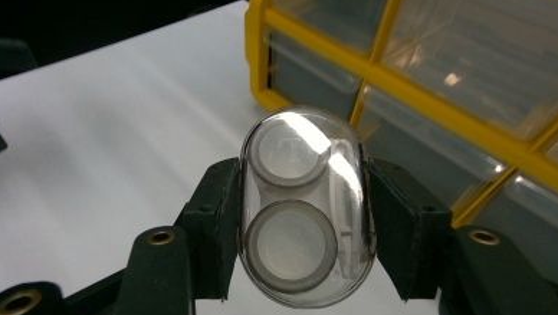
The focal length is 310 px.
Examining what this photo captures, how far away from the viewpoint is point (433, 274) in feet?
0.24

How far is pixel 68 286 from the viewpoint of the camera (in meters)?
0.24

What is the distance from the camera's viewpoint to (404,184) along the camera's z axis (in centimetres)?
8.5

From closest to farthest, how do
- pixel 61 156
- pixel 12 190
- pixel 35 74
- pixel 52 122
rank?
pixel 12 190
pixel 61 156
pixel 52 122
pixel 35 74

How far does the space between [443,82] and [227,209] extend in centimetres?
19.3

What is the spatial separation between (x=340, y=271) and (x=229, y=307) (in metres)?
0.18

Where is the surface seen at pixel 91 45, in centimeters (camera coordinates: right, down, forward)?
(-77.7, -46.5, 129.0)

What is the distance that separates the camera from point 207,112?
37.1cm

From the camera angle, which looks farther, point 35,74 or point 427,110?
point 35,74

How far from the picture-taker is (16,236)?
26.0 centimetres

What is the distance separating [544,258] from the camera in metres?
0.22

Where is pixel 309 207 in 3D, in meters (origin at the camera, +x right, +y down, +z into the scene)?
(0.009, 0.014, 0.089)

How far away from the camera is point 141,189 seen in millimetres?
297

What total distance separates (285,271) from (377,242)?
2.9 centimetres

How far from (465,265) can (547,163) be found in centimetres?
17.7

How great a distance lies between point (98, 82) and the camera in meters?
0.40

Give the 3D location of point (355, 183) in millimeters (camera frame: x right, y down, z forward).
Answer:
(23, 8, 95)

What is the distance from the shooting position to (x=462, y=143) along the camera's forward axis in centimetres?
21.7

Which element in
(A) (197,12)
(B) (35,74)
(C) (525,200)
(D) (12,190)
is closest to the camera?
(C) (525,200)

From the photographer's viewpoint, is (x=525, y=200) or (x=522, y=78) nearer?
(x=522, y=78)

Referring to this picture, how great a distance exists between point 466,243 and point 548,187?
180mm

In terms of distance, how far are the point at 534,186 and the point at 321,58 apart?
17.9 centimetres

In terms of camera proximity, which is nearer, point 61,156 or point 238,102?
point 61,156
